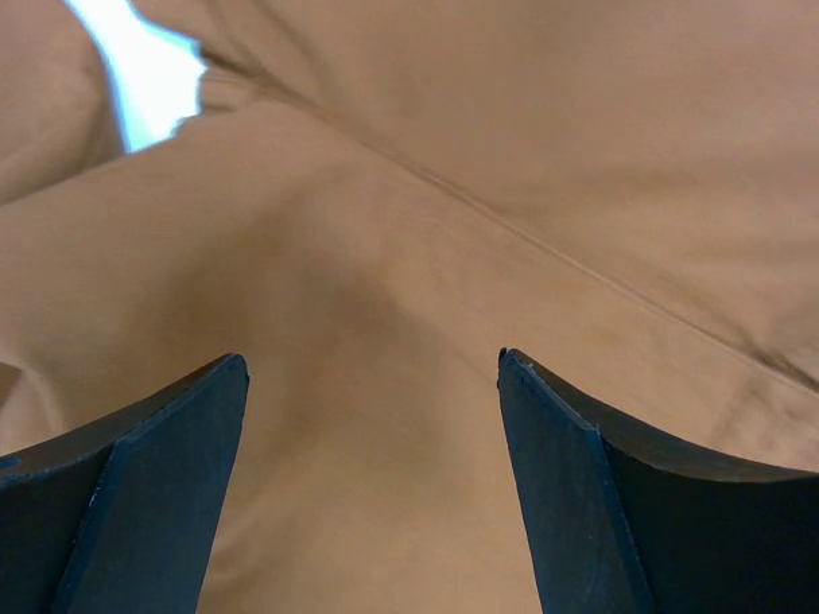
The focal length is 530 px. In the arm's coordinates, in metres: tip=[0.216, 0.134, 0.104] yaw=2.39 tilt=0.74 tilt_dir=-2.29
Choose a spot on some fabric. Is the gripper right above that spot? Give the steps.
Fabric: pixel (437, 168)
Where the gripper would land: (384, 320)
Error right in the picture ≈ 0.021 m
Error up in the picture ≈ 0.058 m
Picture right, in the arm's axes = (cos(yaw), sin(yaw)) = (cos(2.39), sin(2.39)) = (-0.731, 0.683)
Picture up, in the arm's axes = (-sin(yaw), cos(yaw)) = (-0.683, -0.731)
Move = error right * picture right + error up * picture up = 0.021 * (-0.731, 0.683) + 0.058 * (-0.683, -0.731) = (-0.055, -0.028) m
Goal = tip + move = (0.216, 0.134) + (-0.055, -0.028) = (0.161, 0.106) m
Length of the move = sqrt((-0.055)^2 + (-0.028)^2) = 0.062 m
Lined up (within 0.02 m)? 0.062 >= 0.02, so no
